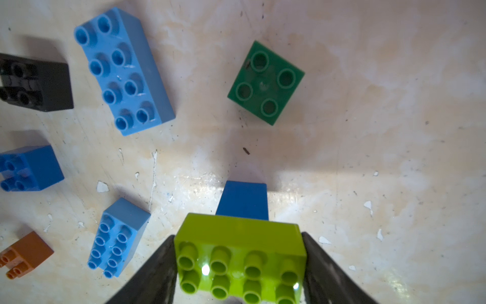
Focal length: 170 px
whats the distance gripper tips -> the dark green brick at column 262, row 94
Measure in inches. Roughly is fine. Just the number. 3
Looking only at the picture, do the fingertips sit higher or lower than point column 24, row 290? Higher.
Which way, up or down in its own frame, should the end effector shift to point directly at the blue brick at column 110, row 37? up
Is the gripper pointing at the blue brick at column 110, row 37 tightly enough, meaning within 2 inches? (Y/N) N.
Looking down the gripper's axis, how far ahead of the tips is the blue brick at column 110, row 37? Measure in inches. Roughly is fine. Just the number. 2
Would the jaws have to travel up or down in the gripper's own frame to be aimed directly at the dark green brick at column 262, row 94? up
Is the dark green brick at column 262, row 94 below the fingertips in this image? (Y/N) N.
